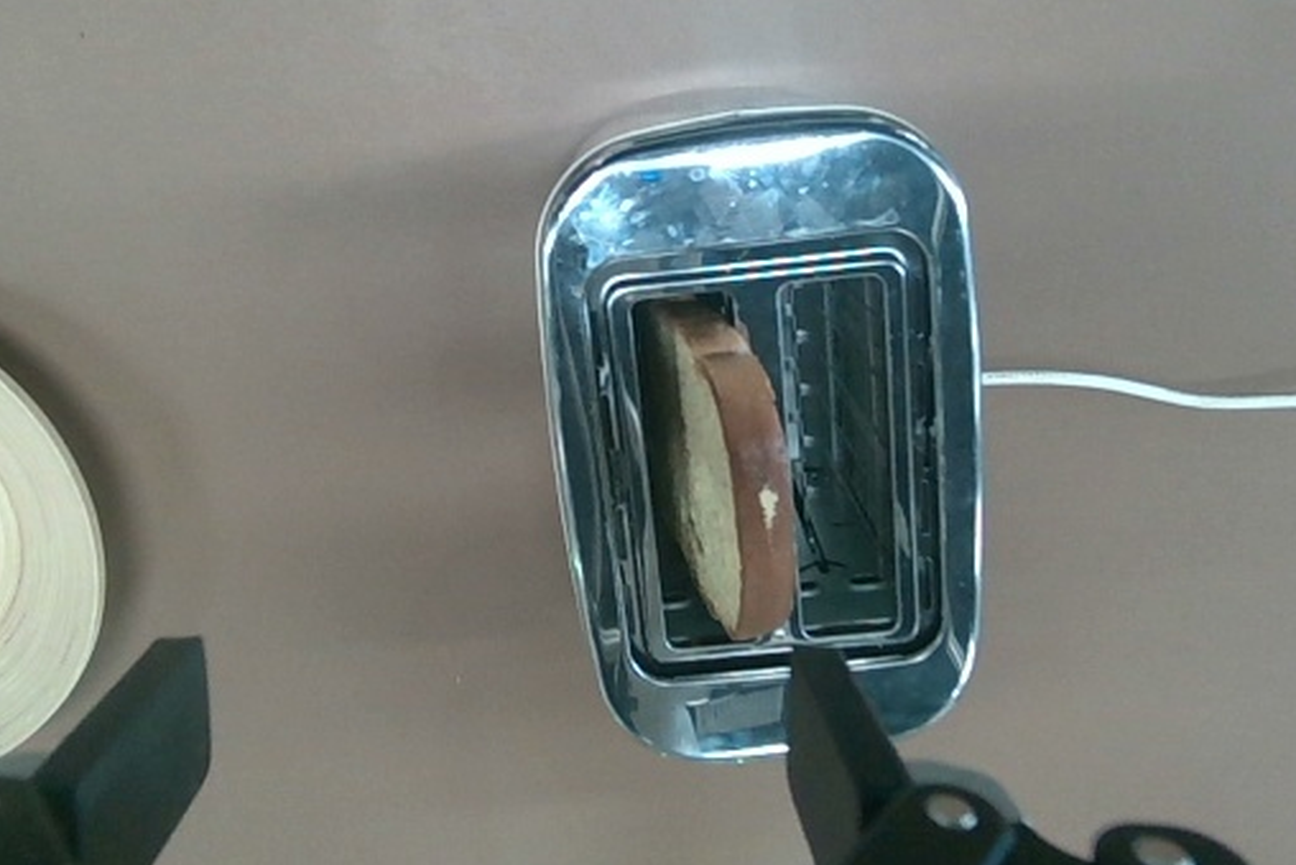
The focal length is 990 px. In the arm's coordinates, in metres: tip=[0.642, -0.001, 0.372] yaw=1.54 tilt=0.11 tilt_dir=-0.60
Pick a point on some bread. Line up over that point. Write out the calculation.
Bread: at (718, 463)
Where the gripper would land: (572, 360)
Error right in the image ~ 0.049 m
Error up in the image ~ -0.023 m
Image right, in the arm's axes = (cos(yaw), sin(yaw)) = (cos(1.54), sin(1.54)) = (0.031, 1.000)
Image up, in the arm's axes = (-sin(yaw), cos(yaw)) = (-1.000, 0.031)
Move = error right * image right + error up * image up = 0.049 * (0.031, 1.000) + (-0.023) * (-1.000, 0.031) = (0.025, 0.048) m
Goal = tip + move = (0.642, -0.001) + (0.025, 0.048) = (0.667, 0.047) m
Distance to move = sqrt(0.025**2 + 0.048**2) = 0.054 m
Already lined up (within 0.02 m)? 0.054 >= 0.02, so no
